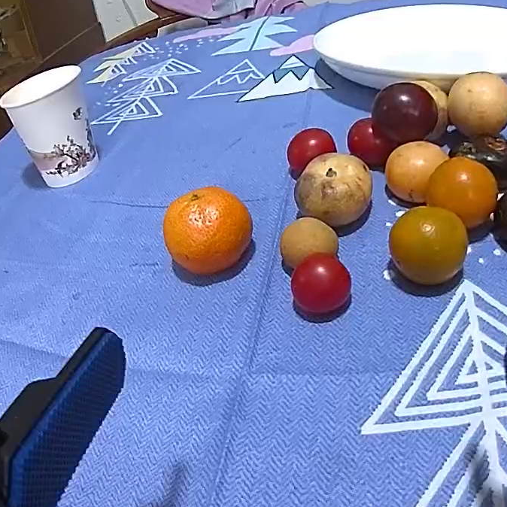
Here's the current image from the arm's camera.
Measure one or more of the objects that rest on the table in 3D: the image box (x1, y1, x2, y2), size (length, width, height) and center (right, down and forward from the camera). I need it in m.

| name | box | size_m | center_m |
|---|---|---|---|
| red cherry tomato | [290, 253, 351, 316] | [0.025, 0.019, 0.022] | [0.031, 0.017, 0.208] |

